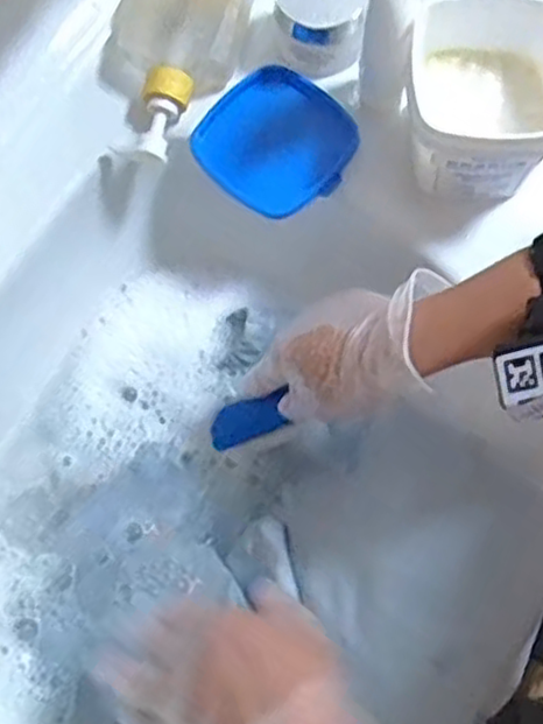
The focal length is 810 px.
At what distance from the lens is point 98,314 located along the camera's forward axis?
60.7 centimetres

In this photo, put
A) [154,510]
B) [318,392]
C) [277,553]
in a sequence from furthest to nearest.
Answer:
[154,510] → [277,553] → [318,392]

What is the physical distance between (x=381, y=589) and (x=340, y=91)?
320mm

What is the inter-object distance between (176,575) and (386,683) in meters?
0.18

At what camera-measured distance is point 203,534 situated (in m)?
0.56

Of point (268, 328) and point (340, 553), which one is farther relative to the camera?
point (268, 328)

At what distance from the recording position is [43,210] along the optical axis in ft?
1.79

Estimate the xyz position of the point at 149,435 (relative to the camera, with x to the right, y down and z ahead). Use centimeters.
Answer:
(-8.4, 5.0, 58.2)

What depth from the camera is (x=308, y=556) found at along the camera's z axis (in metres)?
0.52

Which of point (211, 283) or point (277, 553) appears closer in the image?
point (277, 553)

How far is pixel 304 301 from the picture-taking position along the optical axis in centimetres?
59.2

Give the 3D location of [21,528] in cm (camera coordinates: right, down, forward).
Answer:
(-16.7, 11.1, 57.3)

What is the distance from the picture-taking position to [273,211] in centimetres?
52.0

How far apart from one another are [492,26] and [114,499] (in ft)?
1.29

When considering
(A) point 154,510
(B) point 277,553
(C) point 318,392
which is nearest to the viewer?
(C) point 318,392

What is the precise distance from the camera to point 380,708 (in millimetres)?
418

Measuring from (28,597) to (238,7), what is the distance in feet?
1.36

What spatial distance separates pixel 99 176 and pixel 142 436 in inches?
7.16

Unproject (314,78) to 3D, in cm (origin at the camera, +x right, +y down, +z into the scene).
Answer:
(2.9, -19.4, 54.0)

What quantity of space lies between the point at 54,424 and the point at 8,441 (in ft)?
0.11

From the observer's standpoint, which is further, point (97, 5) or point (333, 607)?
point (97, 5)

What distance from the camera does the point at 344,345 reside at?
1.424 ft

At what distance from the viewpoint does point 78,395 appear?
593mm
